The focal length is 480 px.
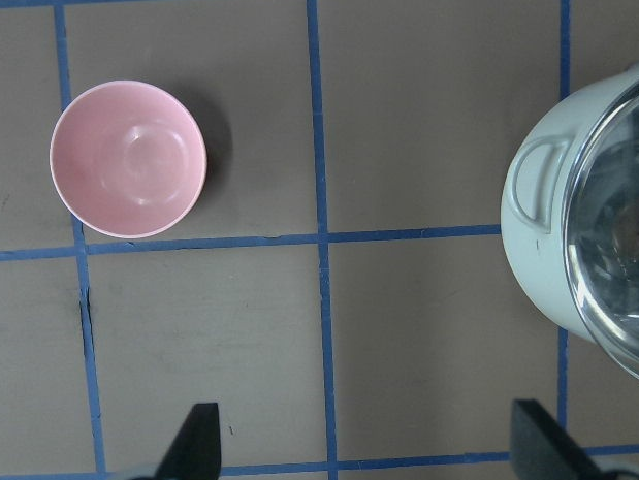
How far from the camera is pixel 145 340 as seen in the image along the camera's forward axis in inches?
19.18

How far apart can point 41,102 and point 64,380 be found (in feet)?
0.913

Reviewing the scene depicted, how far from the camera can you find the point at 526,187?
1.236 ft

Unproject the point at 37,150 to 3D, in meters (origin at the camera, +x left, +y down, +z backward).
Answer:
(0.275, -0.088, -0.470)

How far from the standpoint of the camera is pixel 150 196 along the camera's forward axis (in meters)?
0.466

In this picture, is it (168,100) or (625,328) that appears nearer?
(625,328)

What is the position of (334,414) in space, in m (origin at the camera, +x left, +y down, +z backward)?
(-0.016, 0.180, -0.493)

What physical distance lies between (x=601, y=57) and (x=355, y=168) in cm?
26.2

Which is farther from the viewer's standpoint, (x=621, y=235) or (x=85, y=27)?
(x=85, y=27)

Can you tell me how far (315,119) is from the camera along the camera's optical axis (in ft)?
1.526

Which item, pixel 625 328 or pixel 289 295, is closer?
pixel 625 328

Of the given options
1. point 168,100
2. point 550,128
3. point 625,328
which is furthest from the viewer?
point 168,100

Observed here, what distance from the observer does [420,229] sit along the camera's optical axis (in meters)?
0.475

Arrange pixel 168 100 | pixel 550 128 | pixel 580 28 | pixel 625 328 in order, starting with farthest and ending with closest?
1. pixel 580 28
2. pixel 168 100
3. pixel 550 128
4. pixel 625 328

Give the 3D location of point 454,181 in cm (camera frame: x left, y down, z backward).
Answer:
(-13.4, -5.8, -47.0)

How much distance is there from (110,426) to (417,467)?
0.321 metres

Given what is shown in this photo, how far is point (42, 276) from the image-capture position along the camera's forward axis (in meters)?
0.482

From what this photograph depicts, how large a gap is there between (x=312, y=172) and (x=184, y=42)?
0.571 ft

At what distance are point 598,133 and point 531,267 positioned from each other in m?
0.121

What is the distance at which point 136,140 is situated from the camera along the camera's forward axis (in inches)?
18.14

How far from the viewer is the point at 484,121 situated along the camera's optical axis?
464mm

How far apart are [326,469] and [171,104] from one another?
0.391 meters

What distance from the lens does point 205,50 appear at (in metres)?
0.459
